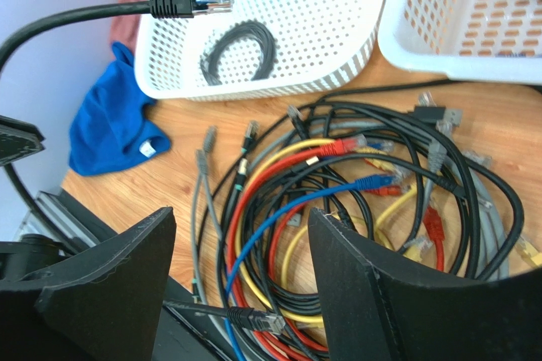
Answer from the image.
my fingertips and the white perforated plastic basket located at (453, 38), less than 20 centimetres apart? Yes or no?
no

